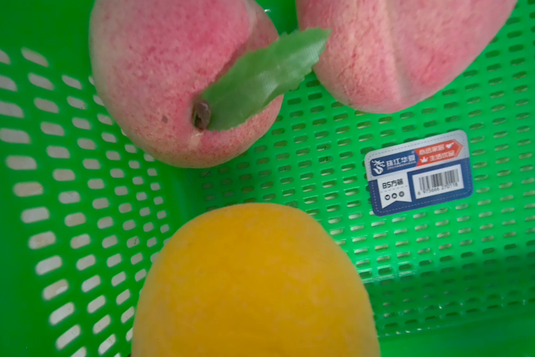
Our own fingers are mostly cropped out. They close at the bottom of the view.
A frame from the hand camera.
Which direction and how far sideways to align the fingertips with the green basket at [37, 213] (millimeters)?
59 to the left
